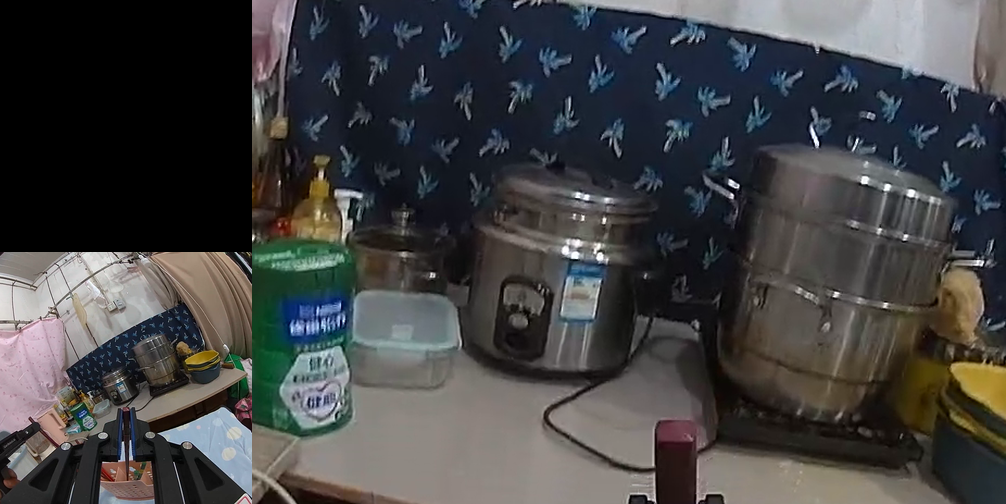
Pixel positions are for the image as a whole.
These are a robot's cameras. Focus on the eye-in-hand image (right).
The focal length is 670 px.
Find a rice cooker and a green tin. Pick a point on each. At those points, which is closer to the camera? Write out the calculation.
Rice cooker: pixel (556, 284), depth ≈ 82.4 cm
Green tin: pixel (296, 333), depth ≈ 57.5 cm
Comparison: 57.5 < 82.4
Closer: green tin
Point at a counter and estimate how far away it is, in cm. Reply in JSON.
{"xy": [501, 460], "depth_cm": 67.9}
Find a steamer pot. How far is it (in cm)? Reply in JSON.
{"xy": [838, 284], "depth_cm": 75.4}
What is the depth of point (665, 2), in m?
1.07
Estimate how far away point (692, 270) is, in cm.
115.2
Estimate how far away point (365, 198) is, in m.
1.09
